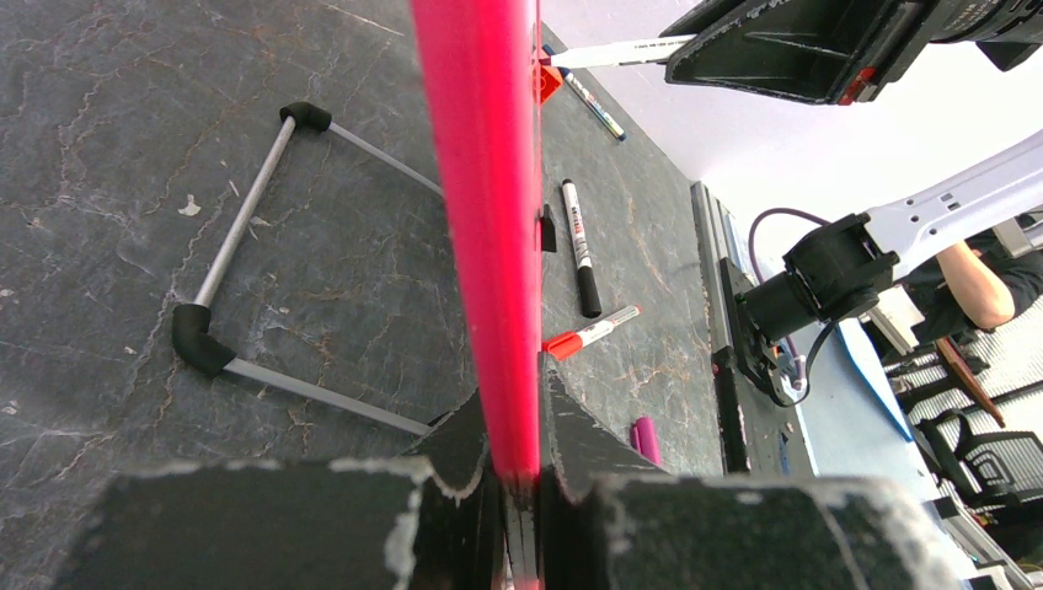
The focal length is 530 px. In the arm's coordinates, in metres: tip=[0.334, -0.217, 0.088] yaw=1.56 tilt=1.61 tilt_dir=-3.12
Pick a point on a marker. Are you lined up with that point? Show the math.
Marker: pixel (584, 267)
Where the gripper would land if it went straight down: (377, 470)
Error right in the image ≈ 0.127 m
Error up in the image ≈ 0.190 m
Image right, in the arm's axes = (cos(yaw), sin(yaw)) = (cos(1.56), sin(1.56)) = (0.011, 1.000)
Image up, in the arm's axes = (-sin(yaw), cos(yaw)) = (-1.000, 0.011)
Move = error right * image right + error up * image up = 0.127 * (0.011, 1.000) + 0.190 * (-1.000, 0.011) = (-0.189, 0.129) m
Target = tip + move = (0.334, -0.217) + (-0.189, 0.129) = (0.145, -0.088) m
Distance to move = sqrt((-0.189)^2 + 0.129^2) = 0.229 m
Lined up (within 0.02 m)? 0.229 >= 0.02, so no
